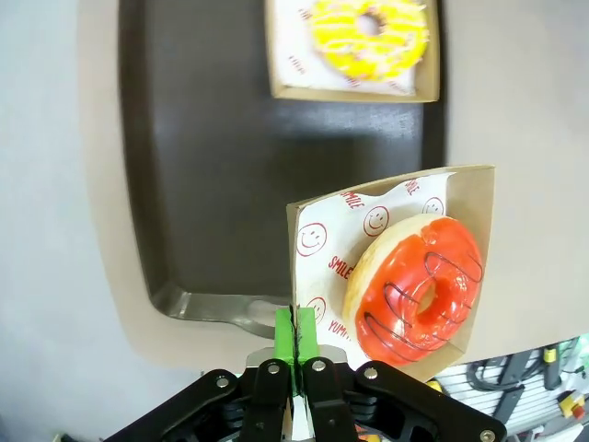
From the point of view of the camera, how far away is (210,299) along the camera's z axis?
342mm

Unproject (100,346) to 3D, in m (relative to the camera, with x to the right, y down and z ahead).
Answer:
(-1.026, 0.643, 1.487)

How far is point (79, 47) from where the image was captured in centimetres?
25.7

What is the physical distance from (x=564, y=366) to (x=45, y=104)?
6.306 feet

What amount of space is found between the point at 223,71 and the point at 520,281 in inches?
15.81

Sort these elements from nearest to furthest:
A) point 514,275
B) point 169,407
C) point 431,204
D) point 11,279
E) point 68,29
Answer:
point 169,407
point 431,204
point 68,29
point 514,275
point 11,279

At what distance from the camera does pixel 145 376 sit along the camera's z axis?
154.6 cm

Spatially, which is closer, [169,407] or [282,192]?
[169,407]

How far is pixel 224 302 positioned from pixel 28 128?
1405 mm

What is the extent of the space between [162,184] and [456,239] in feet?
0.860

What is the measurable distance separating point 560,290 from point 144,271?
51.9 centimetres

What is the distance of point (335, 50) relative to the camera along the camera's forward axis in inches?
8.99

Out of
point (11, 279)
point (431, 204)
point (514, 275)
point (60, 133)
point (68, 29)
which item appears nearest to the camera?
point (431, 204)

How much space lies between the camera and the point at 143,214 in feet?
0.997

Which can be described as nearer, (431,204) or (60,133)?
(431,204)

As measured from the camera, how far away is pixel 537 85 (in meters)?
0.261

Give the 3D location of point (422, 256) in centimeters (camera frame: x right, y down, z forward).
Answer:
(6.3, 1.5, 15.4)

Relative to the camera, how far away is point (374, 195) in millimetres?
152

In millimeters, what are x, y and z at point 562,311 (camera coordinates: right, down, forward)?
(387, 123, 356)

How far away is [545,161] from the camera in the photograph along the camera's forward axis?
0.288m

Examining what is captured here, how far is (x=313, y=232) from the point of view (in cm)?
14.2

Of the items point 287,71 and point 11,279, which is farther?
point 11,279

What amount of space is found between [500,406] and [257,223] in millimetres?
774
